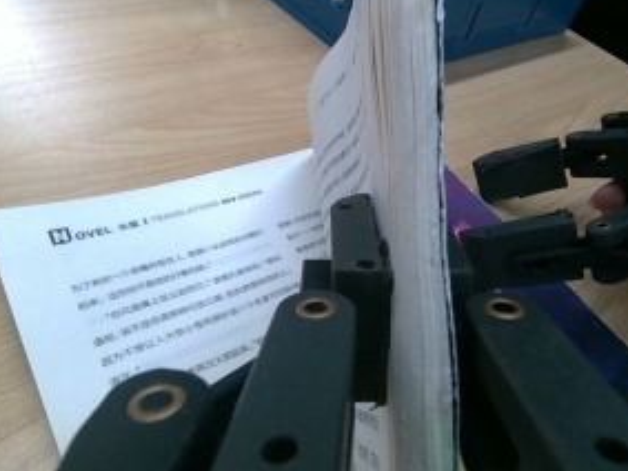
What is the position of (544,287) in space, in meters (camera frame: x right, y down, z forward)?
(0.097, 0.022, 0.195)

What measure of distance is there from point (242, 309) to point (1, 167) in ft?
0.364

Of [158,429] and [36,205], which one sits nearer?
[158,429]

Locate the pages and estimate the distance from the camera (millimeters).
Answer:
[413, 167], 74 millimeters

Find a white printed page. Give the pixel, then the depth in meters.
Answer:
(180, 263), 0.178 meters

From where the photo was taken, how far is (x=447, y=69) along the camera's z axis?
0.325 metres

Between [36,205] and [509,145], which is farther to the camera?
[509,145]

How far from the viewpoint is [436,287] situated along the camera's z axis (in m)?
0.070

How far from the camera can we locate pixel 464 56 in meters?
0.341

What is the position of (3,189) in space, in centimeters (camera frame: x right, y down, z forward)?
(-11.5, -1.7, 18.7)

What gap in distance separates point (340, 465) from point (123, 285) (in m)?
0.137

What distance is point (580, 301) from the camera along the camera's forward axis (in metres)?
0.191

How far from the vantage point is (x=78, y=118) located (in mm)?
221

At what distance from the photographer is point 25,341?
149 mm

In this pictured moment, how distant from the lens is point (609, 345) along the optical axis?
177 mm

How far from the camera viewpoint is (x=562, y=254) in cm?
15.2

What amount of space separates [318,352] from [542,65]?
0.376 metres

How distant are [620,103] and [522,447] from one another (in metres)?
0.376

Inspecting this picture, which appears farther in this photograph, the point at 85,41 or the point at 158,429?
the point at 85,41
